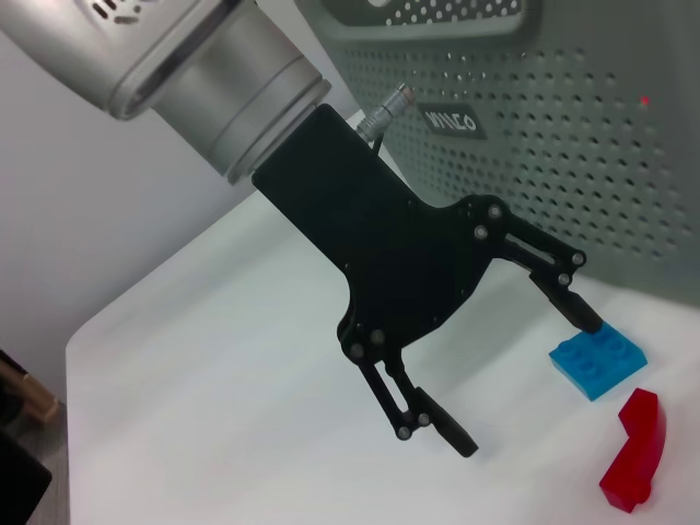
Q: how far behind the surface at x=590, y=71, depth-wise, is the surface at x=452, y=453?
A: approximately 7.8cm
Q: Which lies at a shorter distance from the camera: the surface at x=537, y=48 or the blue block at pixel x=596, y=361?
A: the surface at x=537, y=48
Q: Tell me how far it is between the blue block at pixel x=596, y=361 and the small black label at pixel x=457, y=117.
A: approximately 13.7cm
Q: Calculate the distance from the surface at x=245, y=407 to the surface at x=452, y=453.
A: approximately 16.9cm
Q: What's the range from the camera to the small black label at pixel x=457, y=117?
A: approximately 33.9cm
